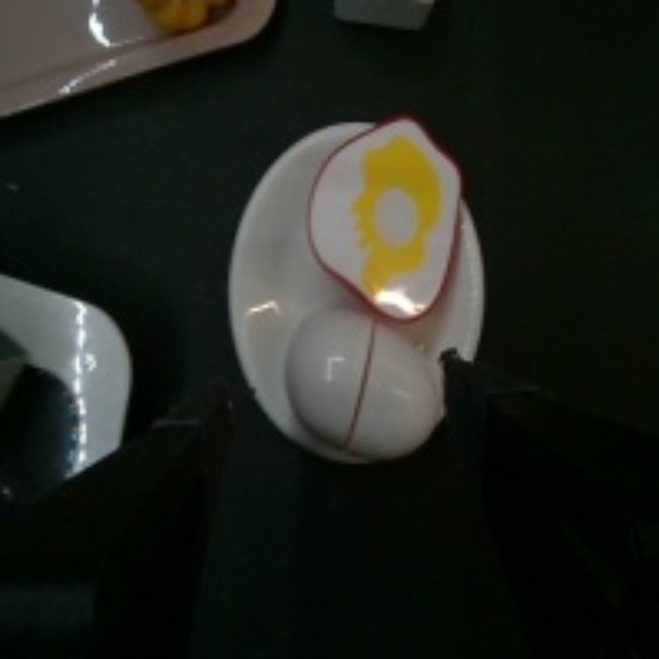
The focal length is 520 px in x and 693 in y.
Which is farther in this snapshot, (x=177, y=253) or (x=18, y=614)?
(x=177, y=253)

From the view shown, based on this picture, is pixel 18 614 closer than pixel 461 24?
Yes

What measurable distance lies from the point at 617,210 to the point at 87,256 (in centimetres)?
20.9

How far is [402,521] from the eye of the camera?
0.208 m

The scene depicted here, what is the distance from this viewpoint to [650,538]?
2.86 inches

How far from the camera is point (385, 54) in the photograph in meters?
0.199

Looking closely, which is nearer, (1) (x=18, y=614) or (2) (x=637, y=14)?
(1) (x=18, y=614)

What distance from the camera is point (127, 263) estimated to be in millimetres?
198

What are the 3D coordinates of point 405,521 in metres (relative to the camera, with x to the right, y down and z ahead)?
(0.030, 0.057, 0.208)

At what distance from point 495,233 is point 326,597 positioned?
12.6cm

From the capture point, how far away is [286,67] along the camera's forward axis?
0.646ft

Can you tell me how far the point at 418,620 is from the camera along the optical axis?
21.1cm

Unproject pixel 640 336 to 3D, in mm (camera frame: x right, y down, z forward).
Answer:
(126, 2, 209)

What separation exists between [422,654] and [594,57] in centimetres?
19.2

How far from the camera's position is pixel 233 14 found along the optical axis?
0.612ft

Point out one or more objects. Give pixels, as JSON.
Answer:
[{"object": "yellow yolk", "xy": [405, 216]}, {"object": "little white plate", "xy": [276, 256]}, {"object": "egg", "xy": [346, 382]}]

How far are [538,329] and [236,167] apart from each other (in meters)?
0.127

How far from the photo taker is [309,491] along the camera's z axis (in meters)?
0.205
